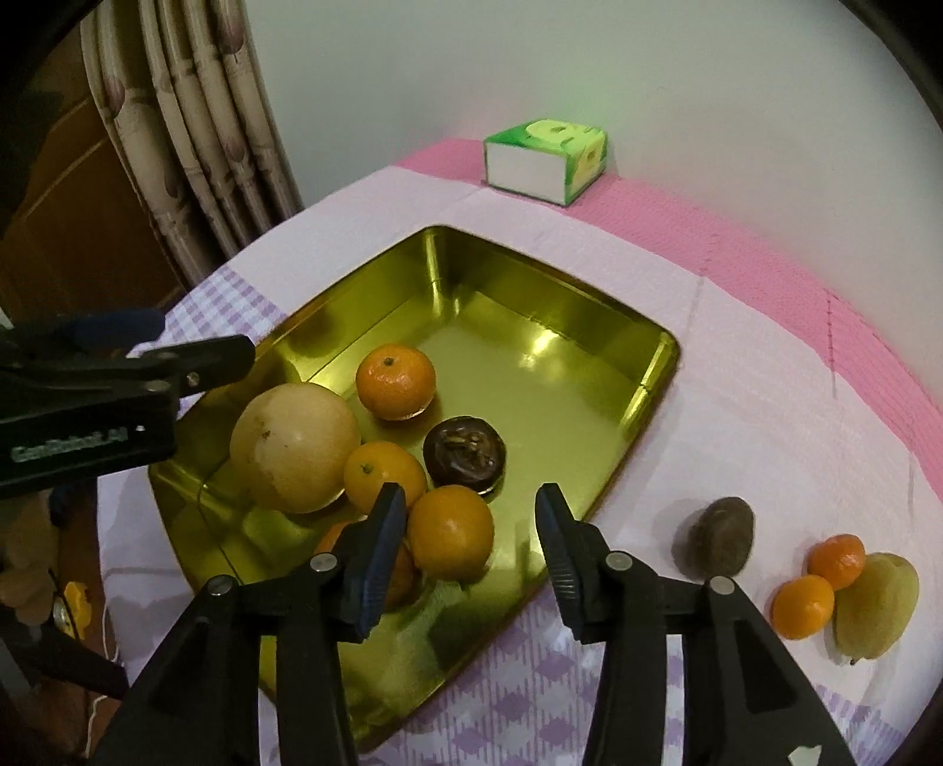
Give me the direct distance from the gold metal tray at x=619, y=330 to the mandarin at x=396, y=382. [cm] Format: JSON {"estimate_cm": 11.9}
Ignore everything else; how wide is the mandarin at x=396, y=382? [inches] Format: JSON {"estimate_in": 1.6}
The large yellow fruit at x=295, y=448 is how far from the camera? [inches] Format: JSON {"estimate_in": 5.6}
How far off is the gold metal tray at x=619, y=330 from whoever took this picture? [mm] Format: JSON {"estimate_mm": 180}
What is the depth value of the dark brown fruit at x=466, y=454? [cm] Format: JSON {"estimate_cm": 15.9}
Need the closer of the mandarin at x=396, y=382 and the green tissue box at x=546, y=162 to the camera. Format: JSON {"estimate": "mandarin"}
